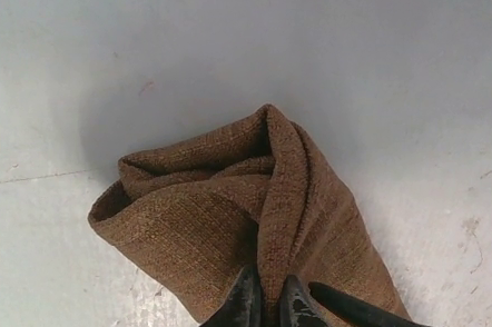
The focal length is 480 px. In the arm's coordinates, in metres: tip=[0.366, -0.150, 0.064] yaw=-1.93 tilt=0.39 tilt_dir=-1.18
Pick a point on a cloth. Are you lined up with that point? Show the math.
Cloth: at (233, 199)
Spot straight below the gripper: (237, 197)
Offset right in the image ≈ -0.009 m
Offset up in the image ≈ 0.025 m
Image right, in the arm's axes = (cos(yaw), sin(yaw)) = (cos(-1.93), sin(-1.93)) = (-0.352, -0.936)
Image up, in the arm's axes = (-sin(yaw), cos(yaw)) = (0.936, -0.352)
Move = offset right × image right + offset up × image up = -0.009 × (-0.352, -0.936) + 0.025 × (0.936, -0.352) = (0.027, 0.000) m
Goal = tip + move = (0.366, -0.150) + (0.027, 0.000) = (0.393, -0.150) m
Distance to move = √(0.027² + 0.000²) = 0.027 m
Lined up (within 0.02 m)? 0.027 ≥ 0.02, so no
